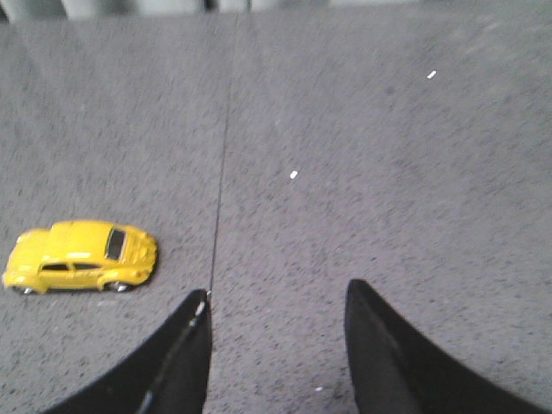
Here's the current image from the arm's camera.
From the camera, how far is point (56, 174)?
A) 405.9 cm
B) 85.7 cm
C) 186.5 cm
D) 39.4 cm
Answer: D
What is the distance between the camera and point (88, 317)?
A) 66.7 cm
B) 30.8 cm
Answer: B
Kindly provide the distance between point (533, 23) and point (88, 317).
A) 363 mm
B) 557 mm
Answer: B
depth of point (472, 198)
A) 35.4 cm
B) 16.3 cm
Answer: A
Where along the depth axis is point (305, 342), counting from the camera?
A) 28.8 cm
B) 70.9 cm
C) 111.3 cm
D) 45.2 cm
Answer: A
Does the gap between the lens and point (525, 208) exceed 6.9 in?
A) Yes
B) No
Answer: A
